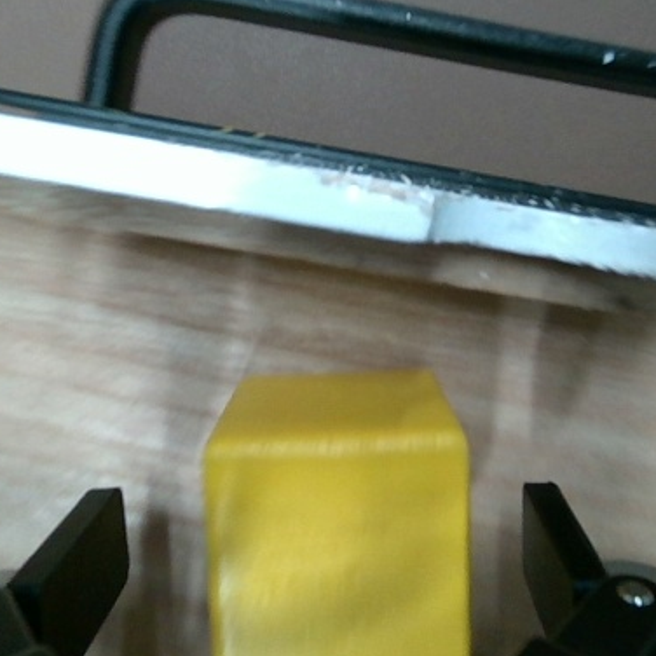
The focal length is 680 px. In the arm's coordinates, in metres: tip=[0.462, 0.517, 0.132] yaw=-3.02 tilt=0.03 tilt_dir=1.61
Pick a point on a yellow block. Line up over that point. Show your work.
Yellow block: pixel (339, 529)
Where the gripper would land: (324, 496)
Error right in the image ~ 0.005 m
Error up in the image ~ 0.018 m (measured in the arm's xy plane; from this camera angle, the point appears below the landing spot)
Image right, in the arm's axes = (cos(yaw), sin(yaw)) = (cos(-3.02), sin(-3.02)) = (-0.993, -0.121)
Image up, in the arm's axes = (-sin(yaw), cos(yaw)) = (0.121, -0.993)
Move = error right * image right + error up * image up = 0.005 * (-0.993, -0.121) + 0.018 * (0.121, -0.993) = (-0.003, -0.018) m
New position = tip + move = (0.462, 0.517) + (-0.003, -0.018) = (0.459, 0.499) m
Length of the move = sqrt((-0.003)**2 + (-0.018)**2) = 0.018 m
Lined up before moving (within 0.02 m)? 0.018 < 0.02, so yes
